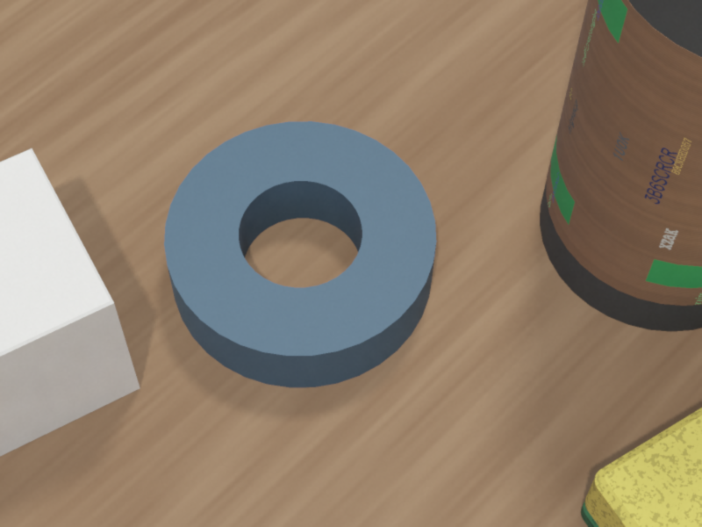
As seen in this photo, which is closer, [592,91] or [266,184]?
[592,91]

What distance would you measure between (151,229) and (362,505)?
0.320 feet

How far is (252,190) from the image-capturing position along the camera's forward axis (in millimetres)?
368

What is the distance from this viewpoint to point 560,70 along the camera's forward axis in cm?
41.1

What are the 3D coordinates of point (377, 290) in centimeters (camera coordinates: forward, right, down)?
(35.4, 0.7, 0.7)

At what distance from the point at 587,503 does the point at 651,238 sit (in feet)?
0.213

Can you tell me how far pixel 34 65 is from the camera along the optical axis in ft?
1.349

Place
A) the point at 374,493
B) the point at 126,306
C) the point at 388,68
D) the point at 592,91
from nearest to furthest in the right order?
1. the point at 592,91
2. the point at 374,493
3. the point at 126,306
4. the point at 388,68

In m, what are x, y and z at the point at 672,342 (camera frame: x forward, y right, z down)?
(0.368, 0.084, 0.021)

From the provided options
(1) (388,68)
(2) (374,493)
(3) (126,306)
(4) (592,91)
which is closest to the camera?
(4) (592,91)

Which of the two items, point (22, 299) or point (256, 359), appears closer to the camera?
point (22, 299)

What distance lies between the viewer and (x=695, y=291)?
1.148 ft

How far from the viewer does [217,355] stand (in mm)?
361

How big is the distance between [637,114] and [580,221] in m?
0.053

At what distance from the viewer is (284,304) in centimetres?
35.1

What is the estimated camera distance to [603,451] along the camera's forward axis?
1.158 feet

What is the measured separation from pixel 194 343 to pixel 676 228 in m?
0.127

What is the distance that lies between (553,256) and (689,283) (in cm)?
4.3

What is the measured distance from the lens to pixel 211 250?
1.178 feet

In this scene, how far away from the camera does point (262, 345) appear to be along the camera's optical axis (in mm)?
346

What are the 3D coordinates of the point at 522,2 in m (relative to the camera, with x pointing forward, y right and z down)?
(0.424, 0.052, -0.079)

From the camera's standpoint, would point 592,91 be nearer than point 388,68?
Yes
